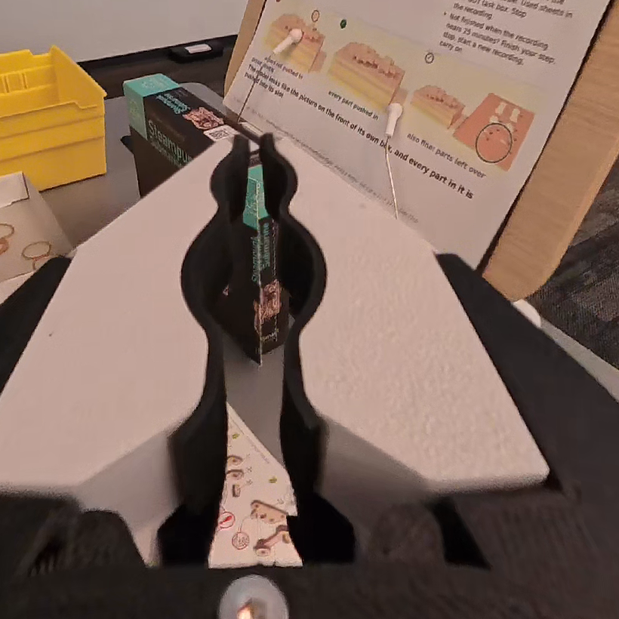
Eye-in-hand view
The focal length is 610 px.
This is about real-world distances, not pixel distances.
Q1. Report the point-to-point distance between the spot at (204,31) and the spot at (192,21).
A1. 9.9 centimeters.

Q2. What's the range from the camera to the spot at (204,31)?
A2. 313.4 centimeters.

Q3. How much distance separates the camera from the spot at (20,592)?
A3. 5.6 centimeters.

Q4. Need the camera-distance difference: the spot at (192,21) minus the spot at (317,81).
A4. 262.8 centimeters.

Q5. How far is the spot at (9,463) from where the picture was taken?
A5. 6.8 centimeters.

Q6. The spot at (587,220) or the spot at (144,428): which one is farther away from the camera?
A6. The spot at (587,220).

